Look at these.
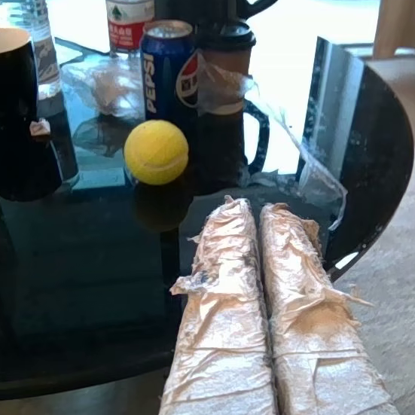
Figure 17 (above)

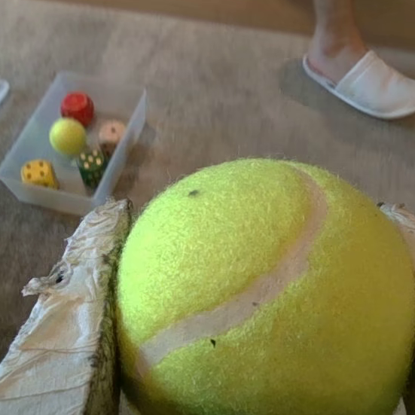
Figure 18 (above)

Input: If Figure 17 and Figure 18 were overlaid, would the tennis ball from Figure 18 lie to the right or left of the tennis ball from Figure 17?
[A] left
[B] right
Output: [A] left
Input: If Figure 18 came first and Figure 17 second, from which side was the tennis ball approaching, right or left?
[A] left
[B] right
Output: [A] left
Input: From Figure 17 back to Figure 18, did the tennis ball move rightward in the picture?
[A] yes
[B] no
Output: [B] no
